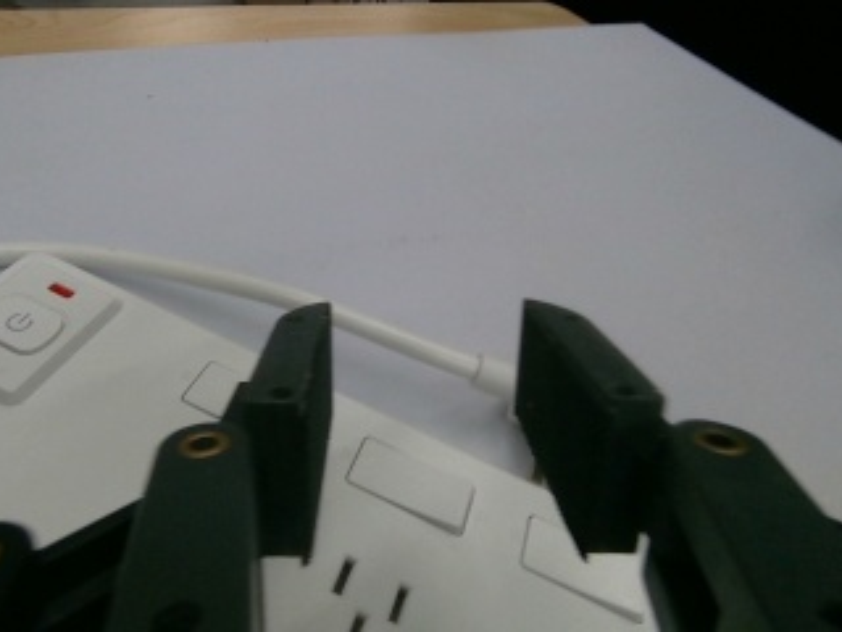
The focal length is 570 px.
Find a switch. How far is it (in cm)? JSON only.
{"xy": [424, 491], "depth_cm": 13.4}
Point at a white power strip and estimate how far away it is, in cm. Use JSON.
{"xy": [6, 420], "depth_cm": 12.5}
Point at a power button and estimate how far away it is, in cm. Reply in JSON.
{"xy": [22, 325], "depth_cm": 13.8}
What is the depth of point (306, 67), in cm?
32.3
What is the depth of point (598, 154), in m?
0.332
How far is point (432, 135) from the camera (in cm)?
30.2
